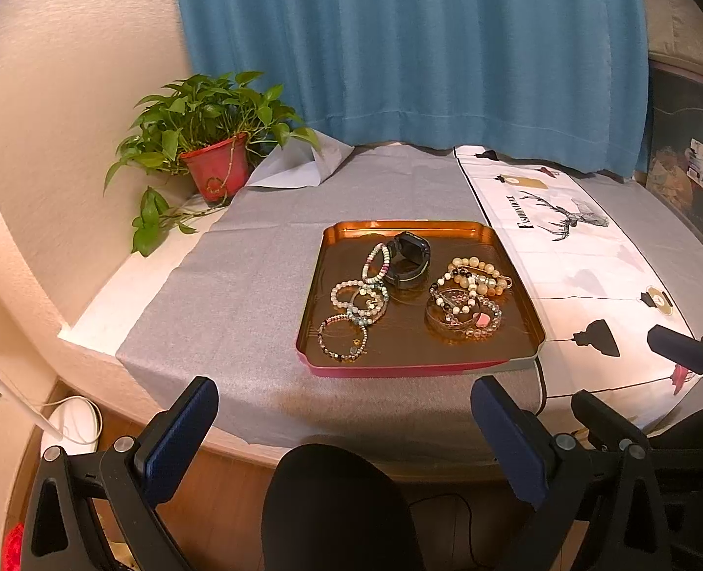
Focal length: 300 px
Query: How much is the distance from the point at <586, 307> to the point at <569, 115> in cm? No need to be exact. Reply in plain English.
Result: I get 56 cm.
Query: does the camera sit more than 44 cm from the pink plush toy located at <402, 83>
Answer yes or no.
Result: I can't spot any pink plush toy.
Query: Camera distance of the dark watch located at <410, 259> in cm? No need to be exact. Reply in plain English.
Result: Roughly 38 cm from the viewpoint.
Query: Could you estimate how far the point at <465, 501> is from the camera in cm? No need to be exact. Reply in plain English.
Result: I'd estimate 55 cm.
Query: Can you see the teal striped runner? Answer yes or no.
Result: no
Query: Is there a white runner in view? Answer yes or no.
Result: yes
Query: Does the point at <279, 512> lie farther from the camera than the copper tray located at <522, 322>? Answer yes or no.
Result: no
